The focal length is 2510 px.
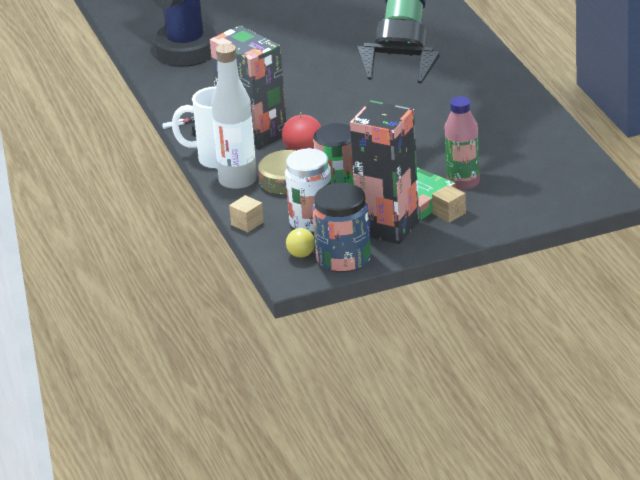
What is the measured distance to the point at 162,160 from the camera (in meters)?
5.785

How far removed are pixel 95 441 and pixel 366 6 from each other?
1088 mm

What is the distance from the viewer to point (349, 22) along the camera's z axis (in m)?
4.333

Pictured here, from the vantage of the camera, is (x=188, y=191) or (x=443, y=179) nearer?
(x=443, y=179)

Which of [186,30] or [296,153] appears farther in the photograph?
[186,30]

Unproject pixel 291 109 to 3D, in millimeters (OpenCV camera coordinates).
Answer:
(-46, -213, 4094)

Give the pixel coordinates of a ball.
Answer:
(300, 242)

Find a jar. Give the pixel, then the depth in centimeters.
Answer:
(305, 185), 372.6 centimeters

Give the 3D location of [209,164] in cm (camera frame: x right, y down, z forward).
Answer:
(-17.4, -11.9, 395.3)

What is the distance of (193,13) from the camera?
4.212m

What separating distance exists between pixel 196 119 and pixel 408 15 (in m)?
0.371

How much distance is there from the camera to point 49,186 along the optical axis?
5720mm

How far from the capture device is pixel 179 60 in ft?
13.870

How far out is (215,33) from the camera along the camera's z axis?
4.261 meters

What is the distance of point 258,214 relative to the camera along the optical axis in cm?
379.5

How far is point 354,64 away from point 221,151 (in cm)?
42.7

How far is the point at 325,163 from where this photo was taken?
3728mm

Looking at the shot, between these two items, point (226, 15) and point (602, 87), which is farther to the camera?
point (602, 87)

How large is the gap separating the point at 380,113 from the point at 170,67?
0.668 metres
